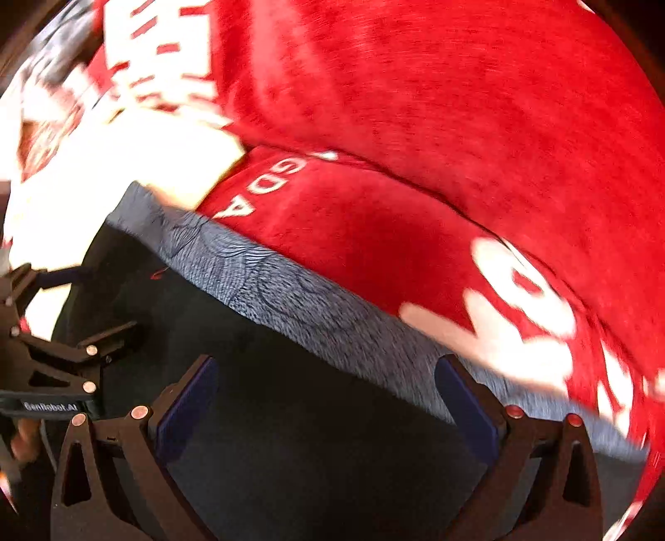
**Question:** Checking: how far is the spot at (332, 164) from my camera right now? In inches, please.
**Answer:** 8.9

**Question:** Estimate the camera's range to the spot at (301, 349). In inches, please.
**Answer:** 5.1

**Question:** I'm trying to figure out if the spot at (475, 97) or the spot at (451, 121) is closer to the camera. Which?
**Answer:** spot at (475, 97)

**Question:** Let me know the depth of the spot at (316, 318). In inches, please.
**Answer:** 5.4

**Question:** What's the distance from my viewpoint to the spot at (507, 159)? In inches, please.
**Answer:** 4.4

**Question:** How far is the spot at (321, 447) from me, looking through this camera? In inches, please.
**Answer:** 4.2

**Question:** If you stretched a string from the spot at (332, 164) straight to the spot at (451, 121), how long would it be? In inches, please.
**Answer:** 5.1

